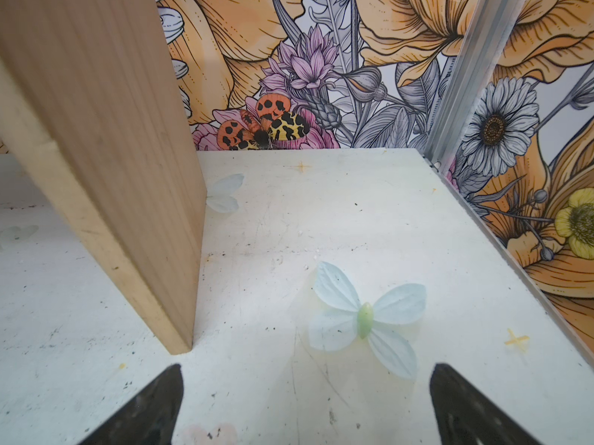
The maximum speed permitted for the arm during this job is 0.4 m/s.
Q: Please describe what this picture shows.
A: The picture shows a marked white surface bearing pale butterfly shapes, with a wooden board standing at the left, floral-patterned panels behind and to the right, and two dark gripper fingers at the lower edge.
Q: For the log: distance between the printed butterfly at 364,324 and the spot at 327,87? (Unit: m)
A: 0.331m
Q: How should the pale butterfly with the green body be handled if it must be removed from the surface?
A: It should be handled gently, as its thin-looking wings could tear or bend.
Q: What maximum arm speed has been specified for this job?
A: 0.4 m/s.
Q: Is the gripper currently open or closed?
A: The gripper is open.
